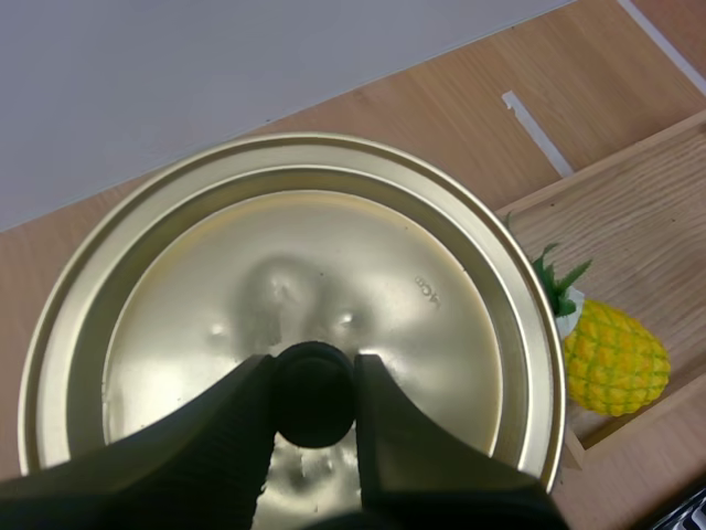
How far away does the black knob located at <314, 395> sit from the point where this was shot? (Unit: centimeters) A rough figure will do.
11 centimeters or so.
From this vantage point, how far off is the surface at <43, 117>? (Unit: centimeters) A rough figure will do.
Depth: 32 centimeters.
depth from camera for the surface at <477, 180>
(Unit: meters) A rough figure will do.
About 0.33 meters from the camera.
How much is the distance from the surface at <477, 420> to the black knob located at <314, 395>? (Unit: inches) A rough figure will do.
About 3 inches.
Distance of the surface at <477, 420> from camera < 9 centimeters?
no
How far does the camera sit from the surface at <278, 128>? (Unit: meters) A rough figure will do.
Approximately 0.33 meters.
